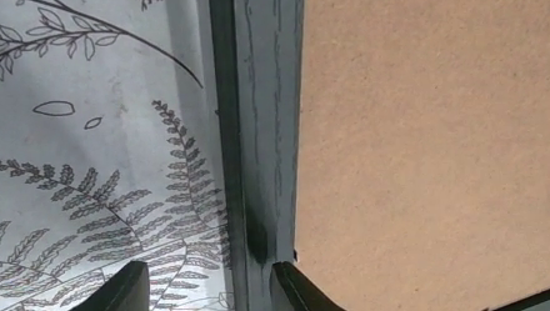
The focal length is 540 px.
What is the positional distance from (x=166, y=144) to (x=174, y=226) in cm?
2.9

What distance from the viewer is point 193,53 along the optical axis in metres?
0.120

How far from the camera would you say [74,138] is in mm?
120

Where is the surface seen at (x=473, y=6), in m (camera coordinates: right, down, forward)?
(0.046, -0.035, 0.135)

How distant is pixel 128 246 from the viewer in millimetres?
148

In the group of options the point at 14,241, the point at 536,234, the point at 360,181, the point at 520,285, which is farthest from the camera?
the point at 520,285

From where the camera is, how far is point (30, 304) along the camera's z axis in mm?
145

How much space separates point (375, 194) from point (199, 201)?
0.175 feet

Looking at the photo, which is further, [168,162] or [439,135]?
[439,135]

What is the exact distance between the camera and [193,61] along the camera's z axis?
12.2 centimetres

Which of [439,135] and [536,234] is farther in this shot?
[536,234]

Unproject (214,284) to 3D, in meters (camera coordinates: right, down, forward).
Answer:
(-0.020, 0.042, 0.173)

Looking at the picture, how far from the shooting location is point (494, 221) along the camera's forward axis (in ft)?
0.660

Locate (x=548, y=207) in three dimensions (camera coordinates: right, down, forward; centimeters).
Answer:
(10.1, 2.0, 21.0)

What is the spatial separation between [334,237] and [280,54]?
0.238 ft

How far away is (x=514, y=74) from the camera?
0.510 ft

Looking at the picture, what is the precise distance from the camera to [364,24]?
12.5cm

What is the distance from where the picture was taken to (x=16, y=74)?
10.6 cm

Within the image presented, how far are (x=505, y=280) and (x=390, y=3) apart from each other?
161 mm

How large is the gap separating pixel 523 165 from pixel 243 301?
0.337 feet

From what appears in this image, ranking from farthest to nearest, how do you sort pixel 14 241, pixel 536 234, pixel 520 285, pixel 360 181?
pixel 520 285 > pixel 536 234 > pixel 360 181 > pixel 14 241

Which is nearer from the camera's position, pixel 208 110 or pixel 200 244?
pixel 208 110

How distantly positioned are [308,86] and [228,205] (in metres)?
0.044
